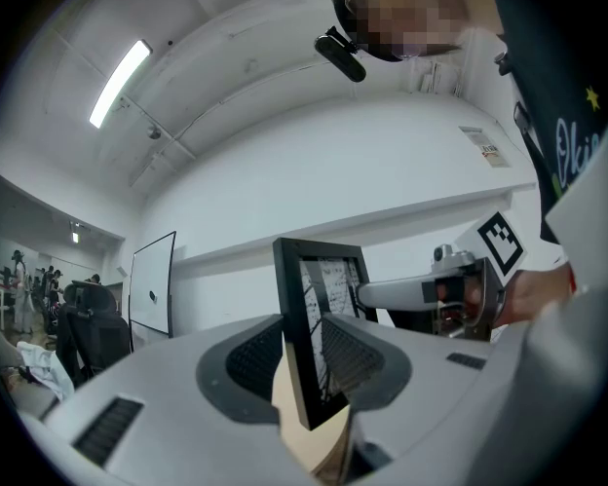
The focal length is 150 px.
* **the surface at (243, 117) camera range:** 139.8 centimetres
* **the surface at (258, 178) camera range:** 114.3 centimetres
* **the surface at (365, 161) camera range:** 91.2 centimetres
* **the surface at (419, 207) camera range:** 77.3 centimetres
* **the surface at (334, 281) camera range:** 13.4 centimetres
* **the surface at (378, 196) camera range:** 81.5 centimetres
